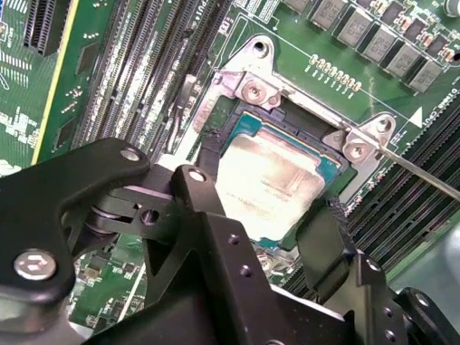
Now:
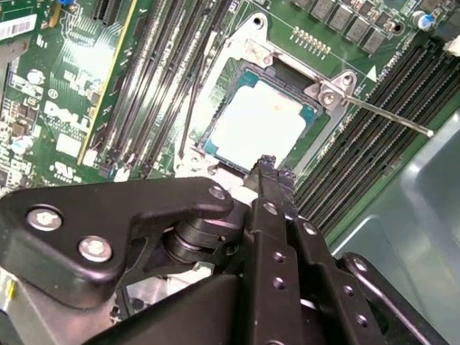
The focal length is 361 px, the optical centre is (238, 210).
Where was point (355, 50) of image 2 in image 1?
[395, 86]
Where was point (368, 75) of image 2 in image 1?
[411, 119]
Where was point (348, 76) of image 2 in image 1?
[383, 121]
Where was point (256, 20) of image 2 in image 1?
[258, 45]
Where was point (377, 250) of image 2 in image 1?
hidden
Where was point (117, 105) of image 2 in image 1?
hidden
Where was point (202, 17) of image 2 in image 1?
[181, 41]
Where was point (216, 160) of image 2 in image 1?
hidden
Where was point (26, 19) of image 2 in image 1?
out of view
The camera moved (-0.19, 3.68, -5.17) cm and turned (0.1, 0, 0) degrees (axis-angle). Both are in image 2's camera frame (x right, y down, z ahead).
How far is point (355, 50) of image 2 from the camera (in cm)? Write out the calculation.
Same point in image 1: (395, 86)
Lens distortion: small
Without the rotation = (395, 86) rotated by (-0.1, 0, 0) degrees = (395, 87)
Parallax in x = 395 - 355 = 40 px
Pixels from centre = 395 - 238 = 157 px
Depth = (focal length · move right - pixels from centre · move ahead) / parallax = (361 · (-0.19) - 157 · (-5.17)) / 40 = (-68.59 - (-811.69)) / 40 = 743.1 / 40 = 18.6 cm
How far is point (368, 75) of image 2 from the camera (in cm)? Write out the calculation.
Same point in image 1: (411, 119)
Lens distortion: small
Without the rotation = (411, 119) rotated by (-0.1, 0, 0) degrees = (411, 120)
Parallax in y = 120 - 75 = 45 px
Pixels from centre = 120 - 210 = -90 px
Depth = (focal length · move down - pixels from centre · move ahead) / parallax = (361 · 3.68 - (-90) · (-5.17)) / 45 = (1328.48 - 465.3) / 45 = 863.18 / 45 = 19.2 cm
